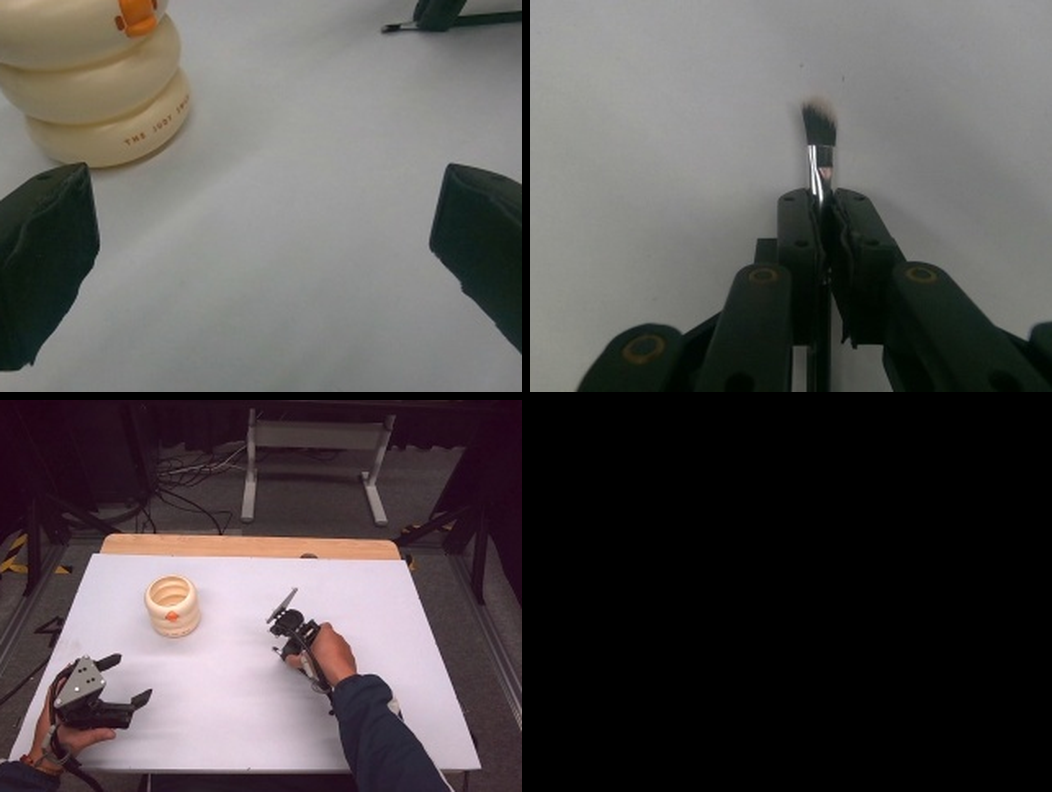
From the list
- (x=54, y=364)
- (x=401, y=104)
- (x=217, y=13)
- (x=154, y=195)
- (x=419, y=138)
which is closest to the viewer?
(x=54, y=364)

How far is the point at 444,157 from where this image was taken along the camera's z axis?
22.0 centimetres

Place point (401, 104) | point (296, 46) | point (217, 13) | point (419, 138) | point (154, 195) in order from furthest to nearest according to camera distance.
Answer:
point (217, 13) → point (296, 46) → point (401, 104) → point (419, 138) → point (154, 195)

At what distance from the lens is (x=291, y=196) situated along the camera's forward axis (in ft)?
0.672

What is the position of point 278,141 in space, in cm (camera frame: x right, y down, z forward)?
(1.1, -3.3, 23.5)

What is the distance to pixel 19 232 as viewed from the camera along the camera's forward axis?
0.065 m

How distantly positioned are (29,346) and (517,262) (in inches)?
3.54

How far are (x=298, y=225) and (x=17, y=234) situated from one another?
0.141 meters

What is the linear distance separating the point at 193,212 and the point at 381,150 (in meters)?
0.113

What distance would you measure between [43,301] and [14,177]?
19.2cm

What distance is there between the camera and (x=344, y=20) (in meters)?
0.336

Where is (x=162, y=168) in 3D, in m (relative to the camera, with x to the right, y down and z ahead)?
(-0.057, -0.016, 0.224)

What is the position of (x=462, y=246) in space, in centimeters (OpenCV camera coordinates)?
(4.4, 1.1, 8.6)

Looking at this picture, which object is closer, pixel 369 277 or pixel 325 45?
pixel 369 277

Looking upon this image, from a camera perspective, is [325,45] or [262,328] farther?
[325,45]

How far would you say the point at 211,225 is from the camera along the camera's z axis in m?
0.194

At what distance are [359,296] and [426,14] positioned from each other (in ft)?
0.814

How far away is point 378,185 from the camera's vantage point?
0.207 metres

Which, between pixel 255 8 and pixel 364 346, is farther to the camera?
pixel 255 8

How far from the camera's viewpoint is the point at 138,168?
225mm

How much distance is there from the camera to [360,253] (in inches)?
7.08

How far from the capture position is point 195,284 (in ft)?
0.566

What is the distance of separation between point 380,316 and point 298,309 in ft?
0.108
